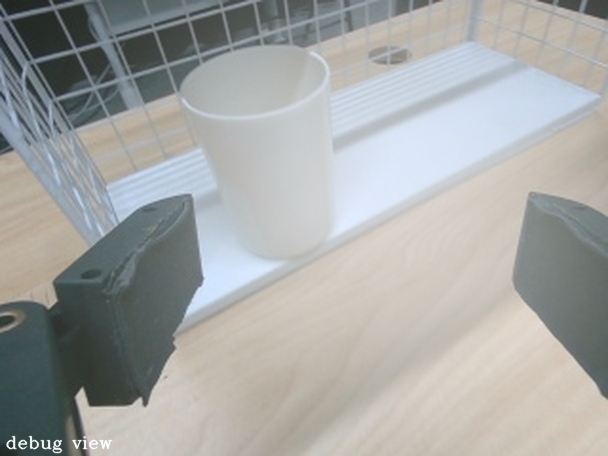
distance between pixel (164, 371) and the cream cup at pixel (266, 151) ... 13.3 cm.
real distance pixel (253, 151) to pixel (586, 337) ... 15.2 cm.
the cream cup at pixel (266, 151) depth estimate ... 19.3 cm.
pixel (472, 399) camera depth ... 19.9 cm.
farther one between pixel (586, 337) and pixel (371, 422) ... Pixel (371, 422).
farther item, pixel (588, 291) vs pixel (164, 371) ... Pixel (164, 371).
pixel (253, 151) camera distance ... 19.3 cm.
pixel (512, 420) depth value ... 19.0 cm.
